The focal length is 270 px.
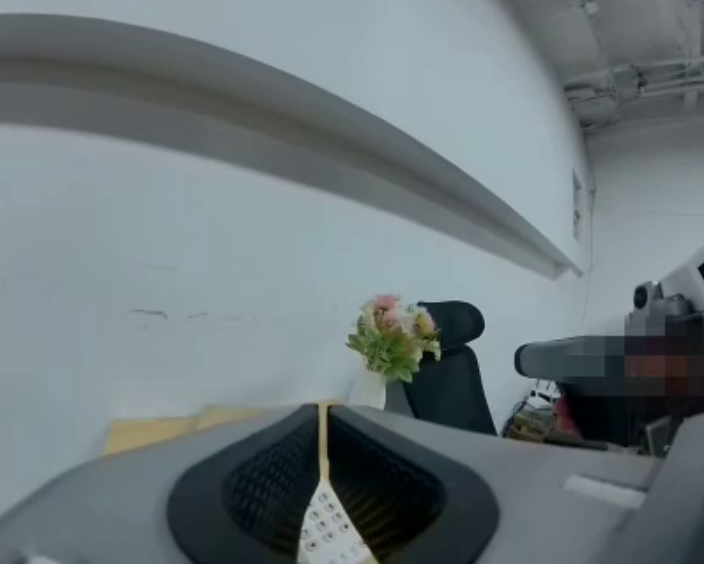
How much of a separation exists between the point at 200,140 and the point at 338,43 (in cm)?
37.8

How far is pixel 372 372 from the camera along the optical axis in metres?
0.505

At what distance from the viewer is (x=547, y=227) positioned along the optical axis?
1298mm

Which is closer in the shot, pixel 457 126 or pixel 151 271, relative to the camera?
pixel 151 271

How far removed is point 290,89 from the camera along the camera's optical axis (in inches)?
18.69

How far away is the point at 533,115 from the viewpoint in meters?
1.135

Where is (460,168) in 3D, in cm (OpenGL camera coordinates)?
(33.6, 34.3, -75.9)

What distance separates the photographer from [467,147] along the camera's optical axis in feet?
2.528

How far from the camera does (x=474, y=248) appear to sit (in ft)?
3.738

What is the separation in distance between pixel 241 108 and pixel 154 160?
0.761ft

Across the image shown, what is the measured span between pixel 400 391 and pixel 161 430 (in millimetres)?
624

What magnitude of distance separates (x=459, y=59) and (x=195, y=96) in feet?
2.751

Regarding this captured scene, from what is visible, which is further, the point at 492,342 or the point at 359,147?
the point at 492,342

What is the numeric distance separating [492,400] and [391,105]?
167.0 cm

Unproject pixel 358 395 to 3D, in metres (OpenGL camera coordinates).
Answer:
(0.015, -0.223, -0.505)

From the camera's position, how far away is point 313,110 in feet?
1.806

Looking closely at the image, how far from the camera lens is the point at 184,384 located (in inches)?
20.74

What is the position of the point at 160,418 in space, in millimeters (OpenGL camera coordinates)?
(-440, -324, -492)

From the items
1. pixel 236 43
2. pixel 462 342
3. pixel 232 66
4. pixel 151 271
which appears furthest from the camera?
pixel 462 342

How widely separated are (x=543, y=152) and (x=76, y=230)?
1.916 metres

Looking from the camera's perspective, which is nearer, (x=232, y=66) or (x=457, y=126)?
(x=232, y=66)

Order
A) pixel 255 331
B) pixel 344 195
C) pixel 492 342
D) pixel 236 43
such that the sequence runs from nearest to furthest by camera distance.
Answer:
pixel 236 43 < pixel 255 331 < pixel 344 195 < pixel 492 342

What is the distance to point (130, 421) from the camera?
444mm
